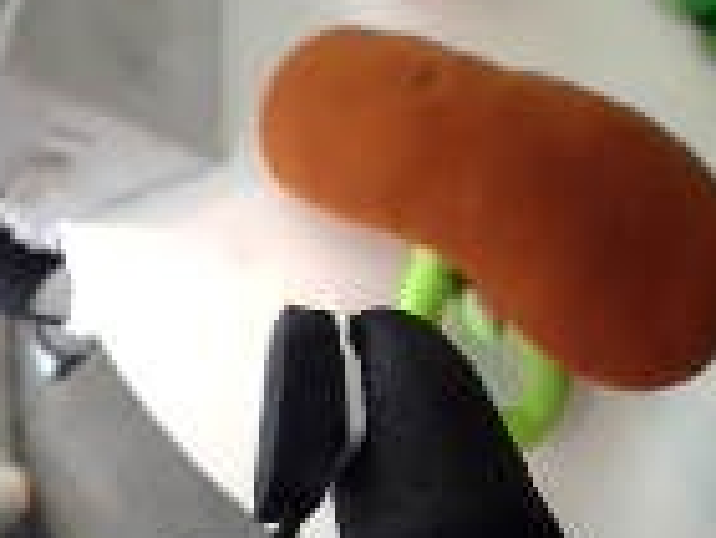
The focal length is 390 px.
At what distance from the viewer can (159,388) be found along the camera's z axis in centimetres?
24.6

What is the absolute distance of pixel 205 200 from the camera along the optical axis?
243 millimetres

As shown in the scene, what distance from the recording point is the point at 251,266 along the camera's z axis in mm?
230

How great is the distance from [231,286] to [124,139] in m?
0.108

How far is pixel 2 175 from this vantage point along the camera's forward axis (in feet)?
0.547

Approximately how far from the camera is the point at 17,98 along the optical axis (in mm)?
121

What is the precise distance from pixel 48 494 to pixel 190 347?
5.158 ft

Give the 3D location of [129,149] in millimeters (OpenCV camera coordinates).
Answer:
(-122, -71, 192)

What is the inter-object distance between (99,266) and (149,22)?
0.194 m

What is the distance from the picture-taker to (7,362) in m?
1.212

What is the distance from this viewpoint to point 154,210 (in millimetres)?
256

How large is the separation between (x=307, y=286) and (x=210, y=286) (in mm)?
66

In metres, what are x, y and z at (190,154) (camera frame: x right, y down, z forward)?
(-0.096, -0.072, 0.220)

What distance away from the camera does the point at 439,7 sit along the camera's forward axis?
21.0cm

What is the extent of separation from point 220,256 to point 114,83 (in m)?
0.121

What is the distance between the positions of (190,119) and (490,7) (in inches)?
7.30

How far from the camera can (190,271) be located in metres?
0.243

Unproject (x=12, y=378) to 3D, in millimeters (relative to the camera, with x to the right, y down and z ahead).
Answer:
(-1453, 489, 1213)
